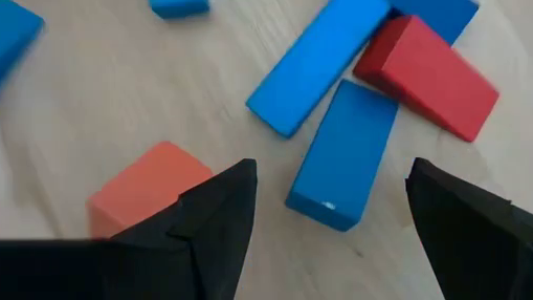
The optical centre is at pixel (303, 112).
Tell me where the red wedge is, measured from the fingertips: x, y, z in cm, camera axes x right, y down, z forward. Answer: 4.2, -3.4, 3.4
